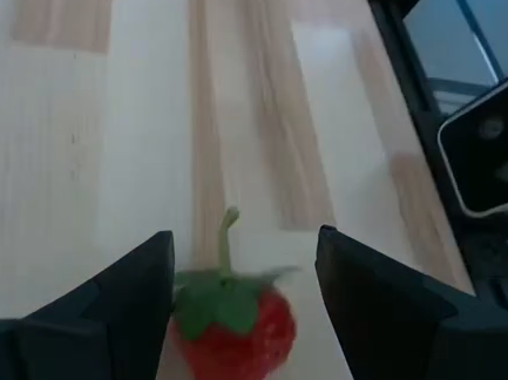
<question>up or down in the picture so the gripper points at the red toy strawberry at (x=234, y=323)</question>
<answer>down</answer>
